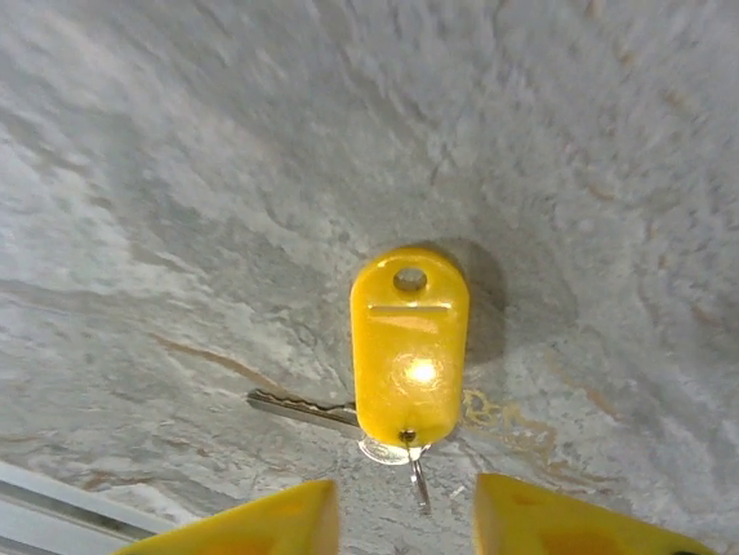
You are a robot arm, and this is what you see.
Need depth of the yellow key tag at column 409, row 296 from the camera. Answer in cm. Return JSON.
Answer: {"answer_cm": 9.2}
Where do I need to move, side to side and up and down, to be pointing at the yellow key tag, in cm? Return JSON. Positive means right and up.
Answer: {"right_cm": 0.0, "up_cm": 3.5}
